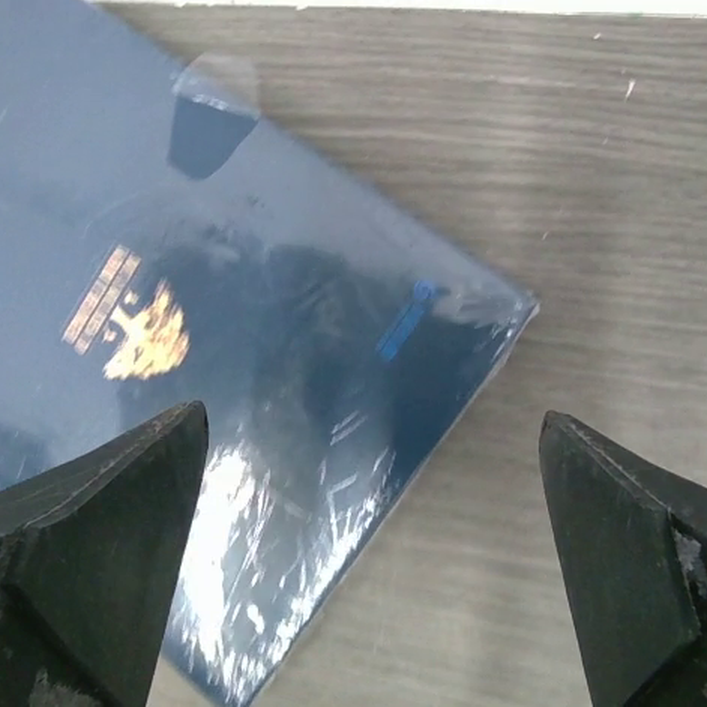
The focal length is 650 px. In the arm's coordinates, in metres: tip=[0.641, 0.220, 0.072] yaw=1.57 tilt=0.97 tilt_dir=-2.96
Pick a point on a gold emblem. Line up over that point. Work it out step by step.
Gold emblem: at (150, 350)
Spot straight below the gripper: (391, 418)
Error right in the picture ≈ -0.072 m
Error up in the picture ≈ 0.019 m
Picture right, in the arm's axes = (cos(yaw), sin(yaw)) = (cos(1.57), sin(1.57)) = (0.001, 1.000)
Picture up, in the arm's axes = (-sin(yaw), cos(yaw)) = (-1.000, 0.001)
Move = error right * picture right + error up * picture up = -0.072 * (0.001, 1.000) + 0.019 * (-1.000, 0.001) = (-0.019, -0.072) m
Target = tip + move = (0.641, 0.220) + (-0.019, -0.072) = (0.622, 0.148) m
Length of the move = sqrt((-0.019)^2 + (-0.072)^2) = 0.074 m
Lined up before moving (within 0.02 m)? 0.074 >= 0.02, so no
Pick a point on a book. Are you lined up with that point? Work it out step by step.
Book: at (98, 257)
Spot straight below the gripper: (391, 418)
Error right in the picture ≈ -0.090 m
Error up in the picture ≈ 0.047 m
Picture right, in the arm's axes = (cos(yaw), sin(yaw)) = (cos(1.57), sin(1.57)) = (0.001, 1.000)
Picture up, in the arm's axes = (-sin(yaw), cos(yaw)) = (-1.000, 0.001)
Move = error right * picture right + error up * picture up = -0.090 * (0.001, 1.000) + 0.047 * (-1.000, 0.001) = (-0.047, -0.090) m
Target = tip + move = (0.641, 0.220) + (-0.047, -0.090) = (0.594, 0.130) m
Length of the move = sqrt((-0.047)^2 + (-0.090)^2) = 0.102 m
Lined up (within 0.02 m)? 0.102 >= 0.02, so no
